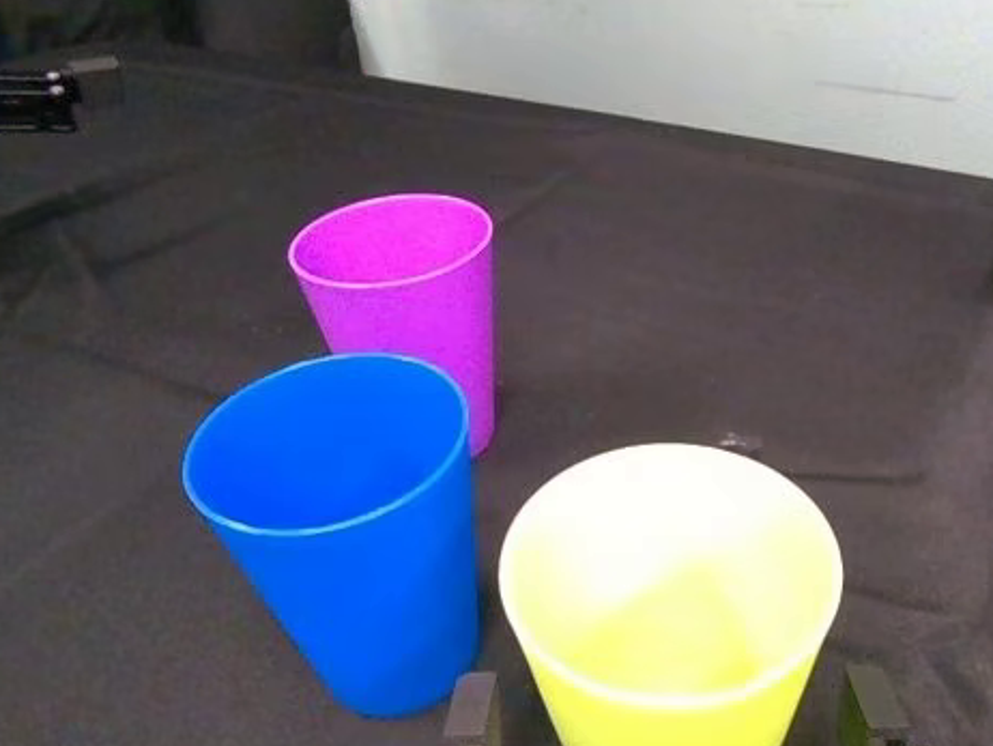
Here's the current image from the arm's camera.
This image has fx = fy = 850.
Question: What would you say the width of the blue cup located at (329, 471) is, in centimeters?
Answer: 5.7

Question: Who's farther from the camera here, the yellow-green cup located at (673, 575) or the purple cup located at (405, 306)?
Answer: purple cup

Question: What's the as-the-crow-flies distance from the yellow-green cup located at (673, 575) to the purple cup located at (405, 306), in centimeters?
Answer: 11.5

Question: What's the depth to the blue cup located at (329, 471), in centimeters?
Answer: 23.0

